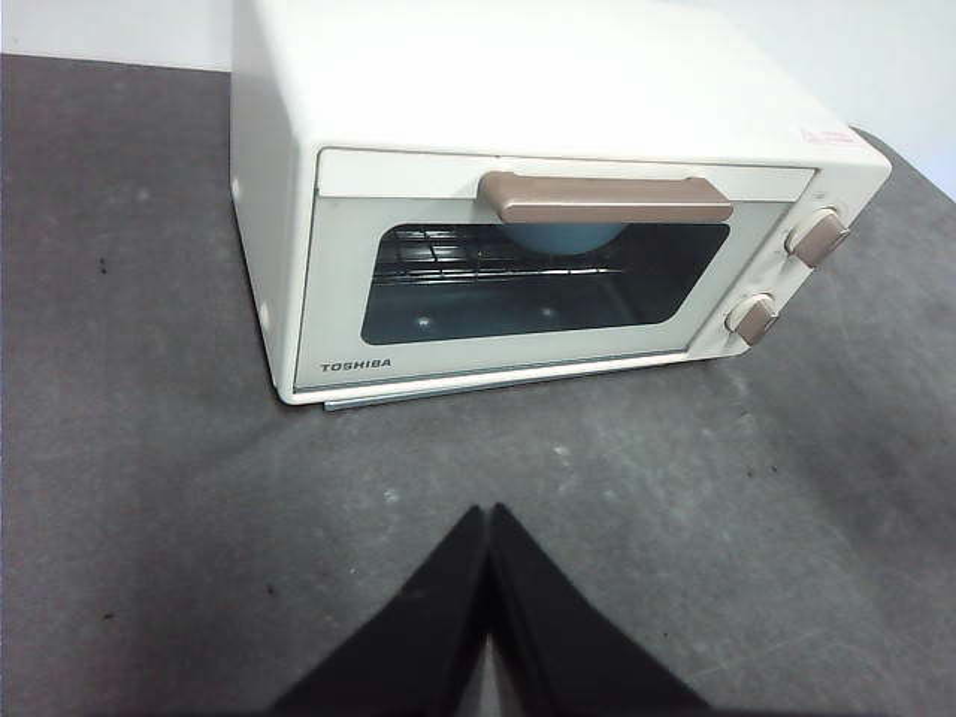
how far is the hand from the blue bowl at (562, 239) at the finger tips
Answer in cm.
27.3 centimeters
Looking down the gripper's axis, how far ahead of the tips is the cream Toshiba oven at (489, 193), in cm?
21.2 centimeters
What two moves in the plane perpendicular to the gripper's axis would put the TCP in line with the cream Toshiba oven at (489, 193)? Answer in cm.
left: 0.1 centimeters, then up: 3.4 centimeters
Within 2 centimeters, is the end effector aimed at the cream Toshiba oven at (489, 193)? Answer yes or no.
no
